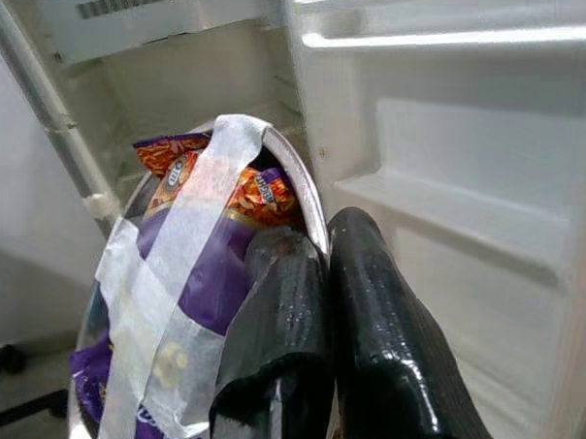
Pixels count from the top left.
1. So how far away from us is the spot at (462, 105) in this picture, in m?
0.401 m
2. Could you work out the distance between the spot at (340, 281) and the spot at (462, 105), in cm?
39.1 cm
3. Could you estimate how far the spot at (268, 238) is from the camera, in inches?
4.1 in
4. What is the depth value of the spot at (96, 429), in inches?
6.2 in
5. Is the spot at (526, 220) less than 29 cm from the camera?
no
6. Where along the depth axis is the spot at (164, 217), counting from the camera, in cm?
14.6 cm
